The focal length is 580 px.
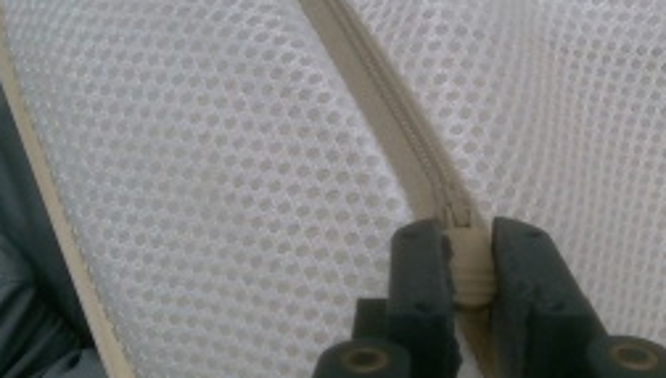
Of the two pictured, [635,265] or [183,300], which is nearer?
[183,300]

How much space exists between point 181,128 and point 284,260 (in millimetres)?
36

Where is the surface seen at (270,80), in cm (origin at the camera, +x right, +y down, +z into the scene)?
(-1.2, -2.1, 11.7)

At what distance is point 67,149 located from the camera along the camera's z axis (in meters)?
0.132

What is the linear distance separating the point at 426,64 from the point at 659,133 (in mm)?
73

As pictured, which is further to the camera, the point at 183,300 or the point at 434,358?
the point at 183,300

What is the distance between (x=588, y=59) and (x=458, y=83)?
0.047 m

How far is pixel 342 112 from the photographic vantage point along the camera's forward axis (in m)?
0.112

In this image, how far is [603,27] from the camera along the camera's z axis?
17.0 centimetres

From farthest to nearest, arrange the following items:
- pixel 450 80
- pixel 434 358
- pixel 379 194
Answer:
pixel 450 80 → pixel 379 194 → pixel 434 358

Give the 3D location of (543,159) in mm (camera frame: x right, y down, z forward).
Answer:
(56, -8, 149)

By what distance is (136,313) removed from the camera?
11.9cm

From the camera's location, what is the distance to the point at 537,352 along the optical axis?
0.071 m

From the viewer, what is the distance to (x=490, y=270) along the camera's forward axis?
9.3 centimetres

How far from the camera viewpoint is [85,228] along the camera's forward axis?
0.127 meters

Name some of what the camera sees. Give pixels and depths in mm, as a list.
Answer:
- zipper (384, 83): 128 mm

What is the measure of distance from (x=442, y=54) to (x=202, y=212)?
0.270 feet

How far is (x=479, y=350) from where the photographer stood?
92mm
